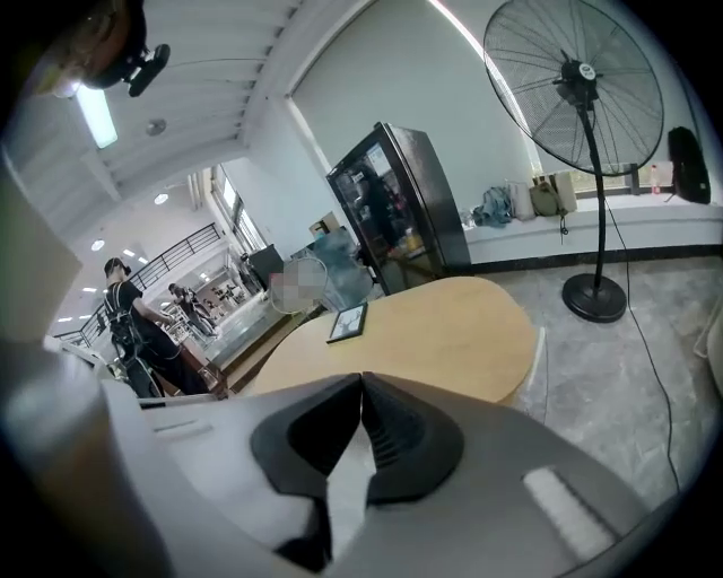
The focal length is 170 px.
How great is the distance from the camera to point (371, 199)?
66.1 cm

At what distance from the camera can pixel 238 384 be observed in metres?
1.43

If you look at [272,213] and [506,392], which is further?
[272,213]

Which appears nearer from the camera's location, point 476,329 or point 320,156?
point 476,329

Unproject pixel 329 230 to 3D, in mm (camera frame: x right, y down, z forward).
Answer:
(-357, -707, 1960)

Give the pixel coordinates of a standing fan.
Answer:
(581, 78)

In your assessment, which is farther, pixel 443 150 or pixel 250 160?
pixel 250 160

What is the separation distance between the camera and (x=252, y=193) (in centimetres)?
266.0

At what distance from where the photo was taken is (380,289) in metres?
1.94

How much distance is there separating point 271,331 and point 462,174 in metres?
2.60

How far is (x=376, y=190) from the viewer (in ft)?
2.02

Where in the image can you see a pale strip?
(539, 351)

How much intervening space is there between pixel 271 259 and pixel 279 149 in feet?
5.35

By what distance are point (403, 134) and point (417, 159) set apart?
0.358 ft

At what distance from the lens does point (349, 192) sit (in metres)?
0.71

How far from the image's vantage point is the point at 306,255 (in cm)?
163.0

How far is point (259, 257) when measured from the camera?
2513mm

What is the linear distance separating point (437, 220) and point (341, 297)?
1.28 metres

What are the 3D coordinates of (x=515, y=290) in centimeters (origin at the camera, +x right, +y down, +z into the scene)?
(105.5, 0.4, 91.9)
